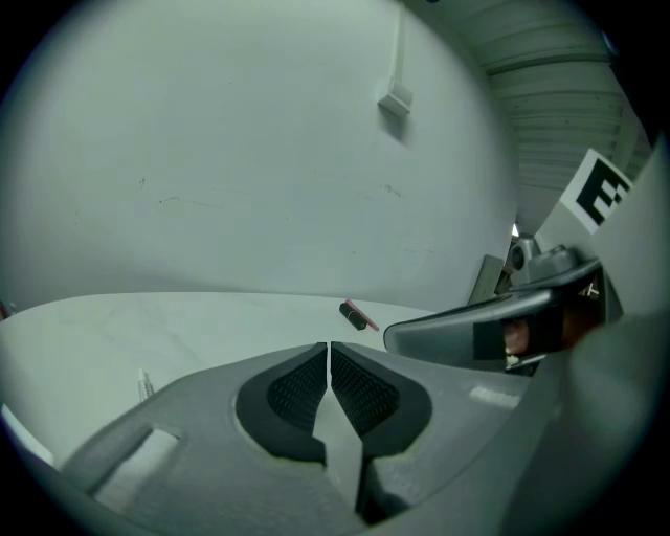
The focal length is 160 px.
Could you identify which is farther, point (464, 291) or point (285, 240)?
point (464, 291)

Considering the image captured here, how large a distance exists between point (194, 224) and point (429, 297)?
83.0 centimetres

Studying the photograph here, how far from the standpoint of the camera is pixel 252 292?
333 millimetres

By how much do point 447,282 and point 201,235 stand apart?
91.8cm

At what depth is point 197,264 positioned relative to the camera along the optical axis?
0.884 feet

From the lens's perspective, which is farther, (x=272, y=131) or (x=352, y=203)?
(x=352, y=203)

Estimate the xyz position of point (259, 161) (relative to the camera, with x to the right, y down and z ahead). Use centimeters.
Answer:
(-14.9, -20.9, 26.4)

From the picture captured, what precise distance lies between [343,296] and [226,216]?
1.130 feet

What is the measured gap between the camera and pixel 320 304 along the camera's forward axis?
364mm

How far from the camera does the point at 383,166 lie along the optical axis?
366mm

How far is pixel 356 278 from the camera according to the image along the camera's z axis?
43.4 cm

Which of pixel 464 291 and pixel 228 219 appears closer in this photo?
pixel 228 219

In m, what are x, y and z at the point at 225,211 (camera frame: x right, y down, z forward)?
(-0.214, -0.108, 0.268)

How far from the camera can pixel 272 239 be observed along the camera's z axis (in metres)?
0.32

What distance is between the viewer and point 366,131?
0.32 meters

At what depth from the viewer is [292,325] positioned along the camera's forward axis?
0.882ft

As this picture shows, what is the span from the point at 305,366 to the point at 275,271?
0.29 m

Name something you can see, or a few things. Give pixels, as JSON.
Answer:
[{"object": "high ribbed ceiling", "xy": [554, 104]}]
